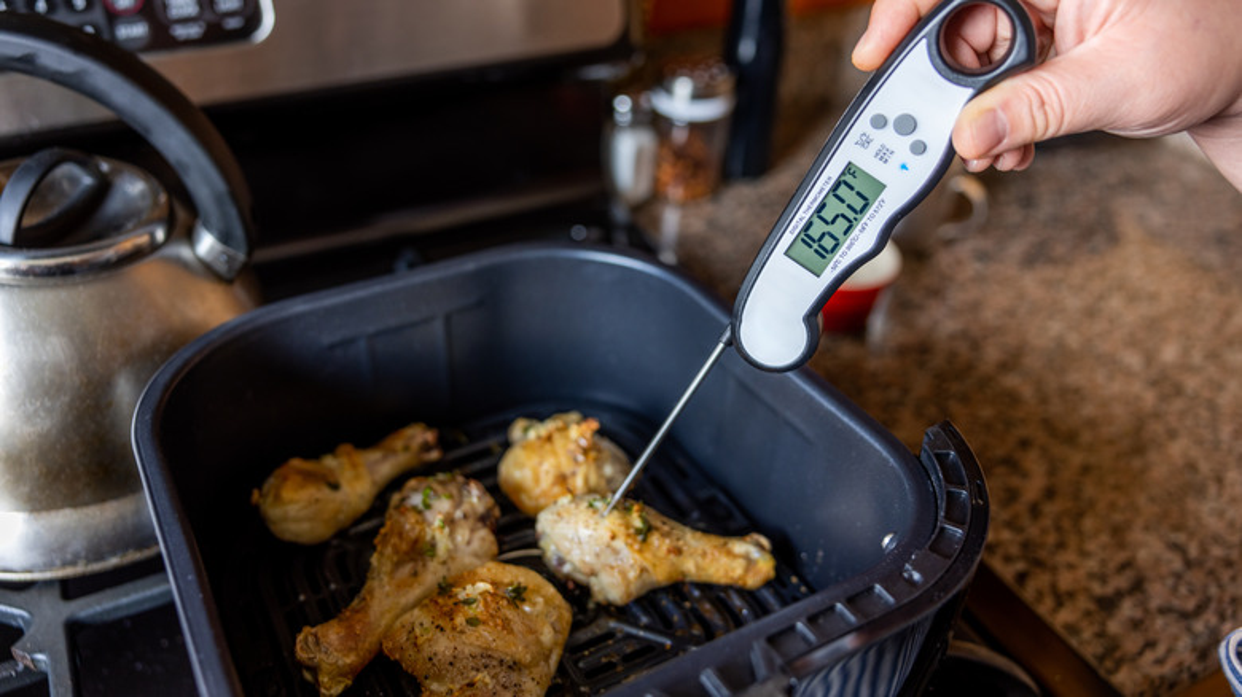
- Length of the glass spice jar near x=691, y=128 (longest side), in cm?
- 9.3 cm
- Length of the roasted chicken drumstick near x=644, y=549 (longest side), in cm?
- 10.6 cm
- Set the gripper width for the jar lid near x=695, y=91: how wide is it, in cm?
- 5.2 cm
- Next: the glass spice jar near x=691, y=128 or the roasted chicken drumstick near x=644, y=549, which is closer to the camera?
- the roasted chicken drumstick
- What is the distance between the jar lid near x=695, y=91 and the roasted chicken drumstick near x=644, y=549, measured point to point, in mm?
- 337 mm
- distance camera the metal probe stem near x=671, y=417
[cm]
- 55.8 cm
